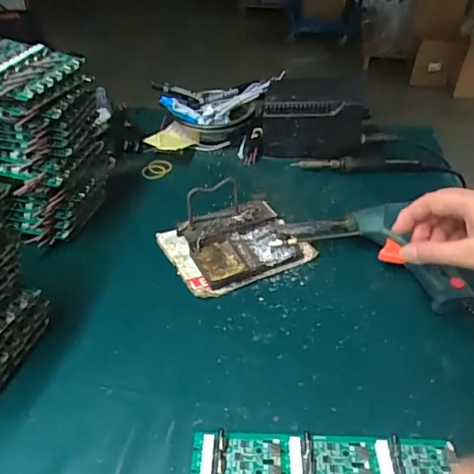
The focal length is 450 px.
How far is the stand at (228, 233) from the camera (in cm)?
50.5
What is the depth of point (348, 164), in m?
0.64
